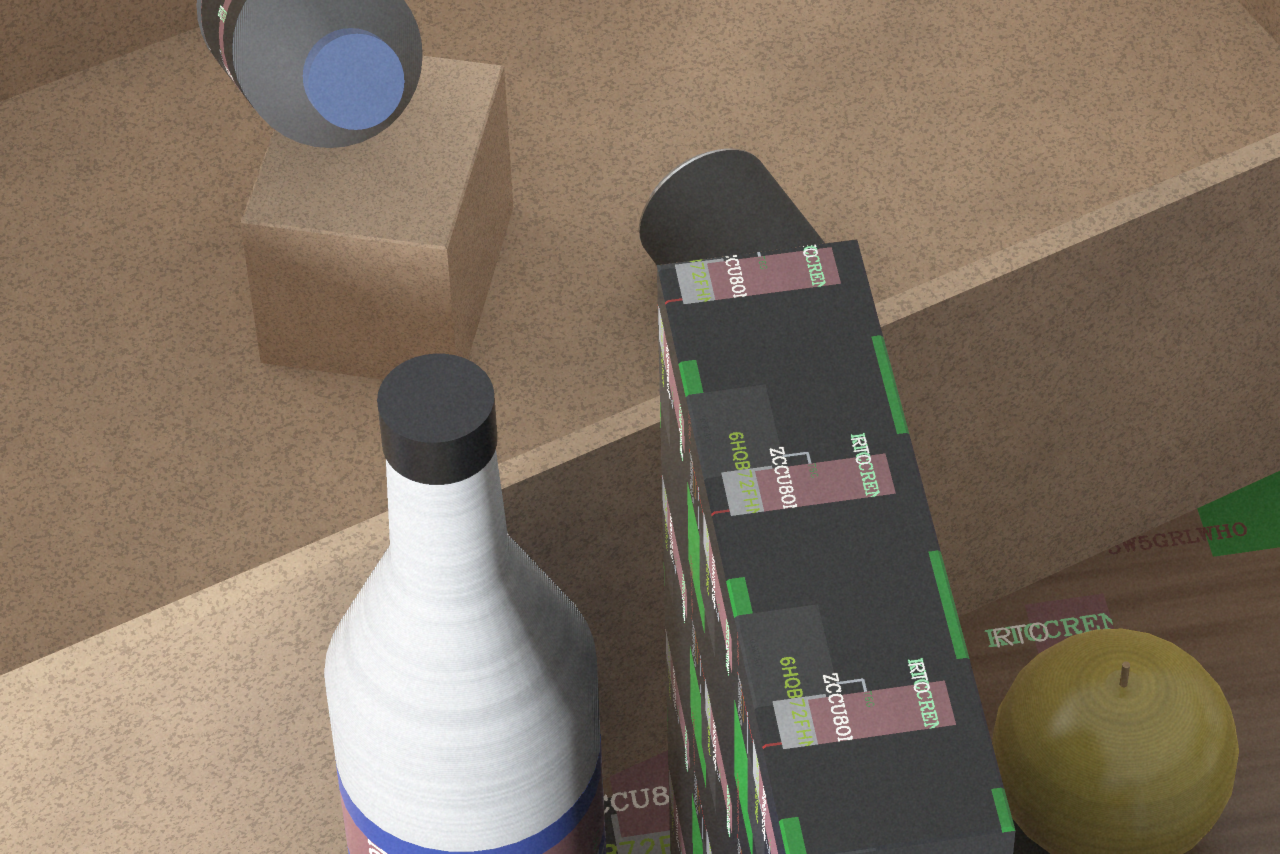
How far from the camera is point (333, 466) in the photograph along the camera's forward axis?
133.9 centimetres

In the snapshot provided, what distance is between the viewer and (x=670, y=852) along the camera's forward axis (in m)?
1.216

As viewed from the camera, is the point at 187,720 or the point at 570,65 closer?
the point at 187,720

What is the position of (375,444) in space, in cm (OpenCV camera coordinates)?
(-9.4, 0.6, 134.5)

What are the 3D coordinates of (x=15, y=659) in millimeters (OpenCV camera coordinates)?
(-212, 79, 1287)

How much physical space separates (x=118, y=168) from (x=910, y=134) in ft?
0.987

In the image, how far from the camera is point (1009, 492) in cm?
125.5

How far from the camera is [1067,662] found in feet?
3.927

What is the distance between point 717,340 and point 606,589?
21.0cm

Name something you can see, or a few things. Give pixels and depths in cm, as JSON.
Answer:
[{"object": "box", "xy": [383, 231], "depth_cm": 130.8}]

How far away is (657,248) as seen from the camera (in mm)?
1362

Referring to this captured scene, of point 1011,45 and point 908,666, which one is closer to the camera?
point 908,666

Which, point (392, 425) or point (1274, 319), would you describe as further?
point (1274, 319)

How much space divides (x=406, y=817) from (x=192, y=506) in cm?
30.4

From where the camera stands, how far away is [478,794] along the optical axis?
1037mm

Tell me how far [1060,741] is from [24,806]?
32.0cm

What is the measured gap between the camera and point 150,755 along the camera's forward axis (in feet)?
3.677

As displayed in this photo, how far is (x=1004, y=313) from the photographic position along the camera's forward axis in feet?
3.876
